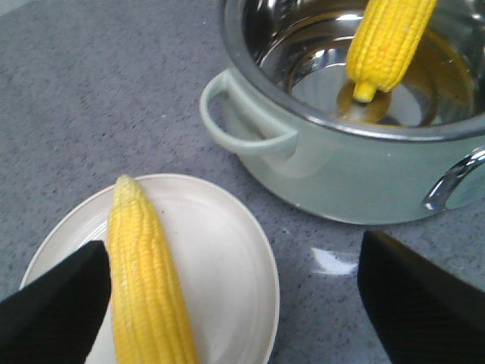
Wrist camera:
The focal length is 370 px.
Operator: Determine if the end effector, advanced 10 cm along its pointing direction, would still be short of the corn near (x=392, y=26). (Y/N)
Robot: Y.
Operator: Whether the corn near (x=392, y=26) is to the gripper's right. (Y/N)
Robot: Y.
